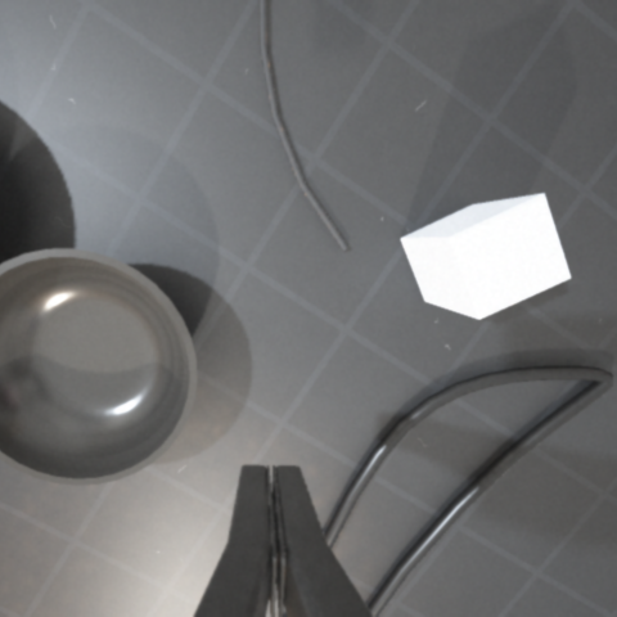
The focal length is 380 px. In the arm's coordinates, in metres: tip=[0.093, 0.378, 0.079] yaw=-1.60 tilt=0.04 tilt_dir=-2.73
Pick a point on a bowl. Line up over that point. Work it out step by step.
Bowl: pixel (71, 366)
Going straight down, the gripper lands at: (259, 381)
Error right in the image ≈ -0.086 m
Error up in the image ≈ 0.006 m
Image right, in the arm's axes = (cos(yaw), sin(yaw)) = (cos(-1.60), sin(-1.60)) = (-0.029, -1.000)
Image up, in the arm's axes = (-sin(yaw), cos(yaw)) = (1.000, -0.029)
Move = error right × image right + error up × image up = -0.086 × (-0.029, -1.000) + 0.006 × (1.000, -0.029) = (0.008, 0.086) m
Target = tip + move = (0.093, 0.378) + (0.008, 0.086) = (0.101, 0.464) m
Length of the move = √(0.008² + 0.086²) = 0.086 m
Lined up to begin with (within 0.02 m)? 0.086 ≥ 0.02, so no
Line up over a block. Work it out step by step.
Block: pixel (487, 256)
Going straight down, the gripper lands at: (259, 381)
Error right in the image ≈ 0.074 m
Error up in the image ≈ 0.062 m
Image right, in the arm's axes = (cos(yaw), sin(yaw)) = (cos(-1.60), sin(-1.60)) = (-0.029, -1.000)
Image up, in the arm's axes = (-sin(yaw), cos(yaw)) = (1.000, -0.029)
Move = error right × image right + error up × image up = 0.074 × (-0.029, -1.000) + 0.062 × (1.000, -0.029) = (0.060, -0.076) m
Target = tip + move = (0.093, 0.378) + (0.060, -0.076) = (0.153, 0.302) m
Length of the move = √(0.060² + (-0.076)²) = 0.097 m
Lined up to begin with (within 0.02 m)? 0.097 ≥ 0.02, so no
